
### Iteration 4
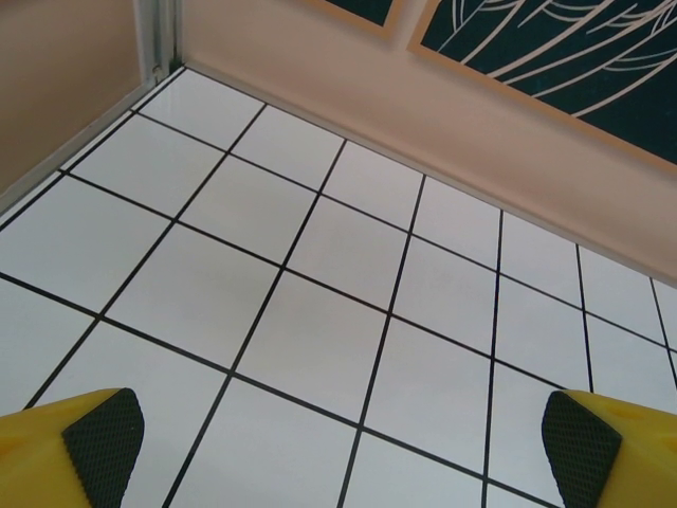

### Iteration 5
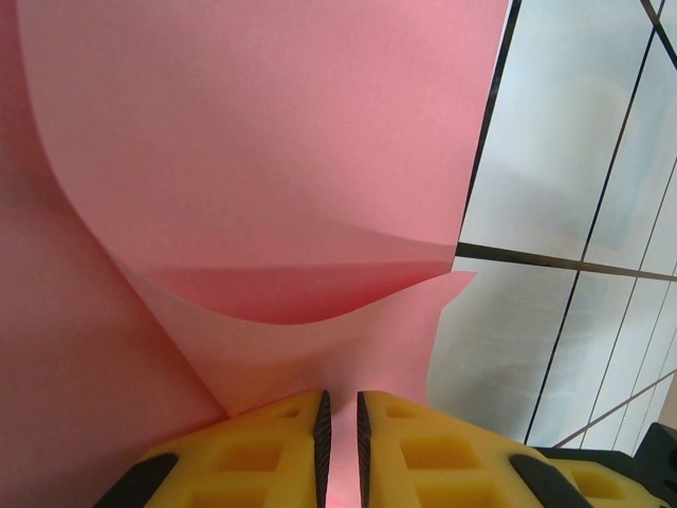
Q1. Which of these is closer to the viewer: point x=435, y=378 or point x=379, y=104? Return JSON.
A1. {"answer": "point x=379, y=104"}

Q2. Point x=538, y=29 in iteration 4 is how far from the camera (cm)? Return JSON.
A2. {"answer_cm": 38.1}

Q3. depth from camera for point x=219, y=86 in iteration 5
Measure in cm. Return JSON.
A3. {"answer_cm": 6.2}

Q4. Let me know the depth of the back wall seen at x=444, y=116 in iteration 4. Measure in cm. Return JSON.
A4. {"answer_cm": 46.8}

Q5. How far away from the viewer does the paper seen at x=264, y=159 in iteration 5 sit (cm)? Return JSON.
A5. {"answer_cm": 7.0}

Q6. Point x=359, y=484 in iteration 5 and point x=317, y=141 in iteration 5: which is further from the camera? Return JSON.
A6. {"answer": "point x=359, y=484 in iteration 5"}

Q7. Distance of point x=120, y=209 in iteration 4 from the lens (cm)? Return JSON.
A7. {"answer_cm": 34.4}

